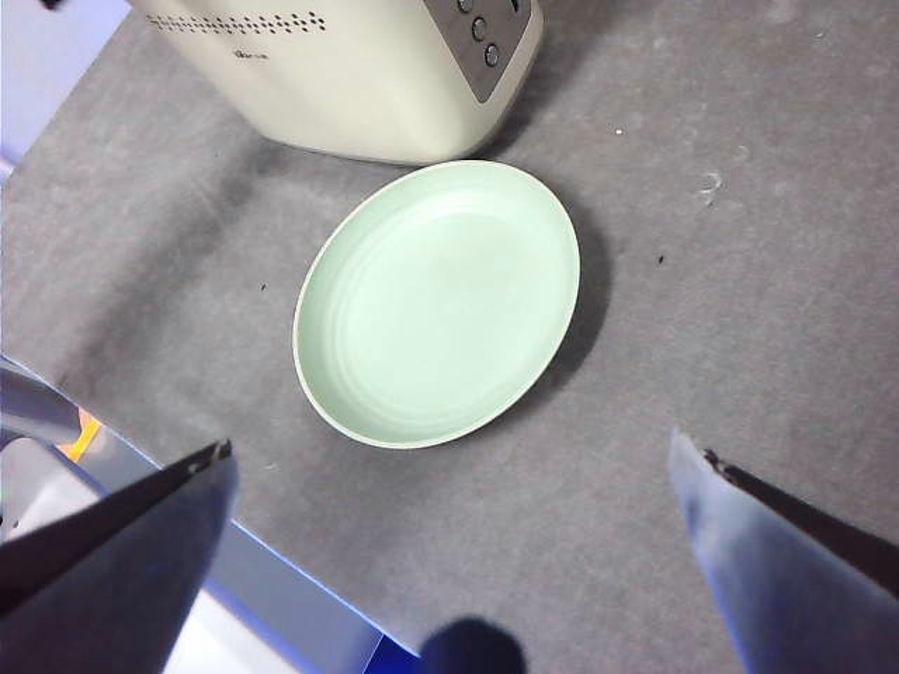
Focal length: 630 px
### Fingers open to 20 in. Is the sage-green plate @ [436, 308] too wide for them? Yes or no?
no

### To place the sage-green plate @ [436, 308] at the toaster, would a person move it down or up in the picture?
up

